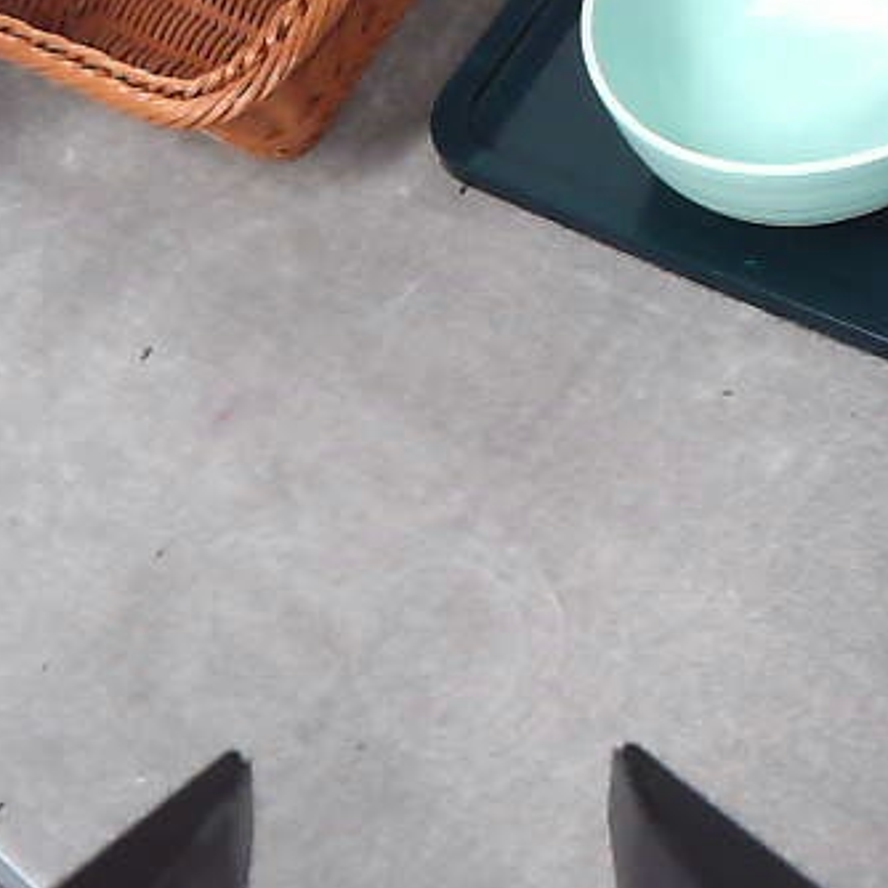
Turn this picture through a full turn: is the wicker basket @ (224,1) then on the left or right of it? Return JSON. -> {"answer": "left"}
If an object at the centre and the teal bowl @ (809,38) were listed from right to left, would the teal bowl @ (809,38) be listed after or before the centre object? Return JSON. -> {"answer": "before"}
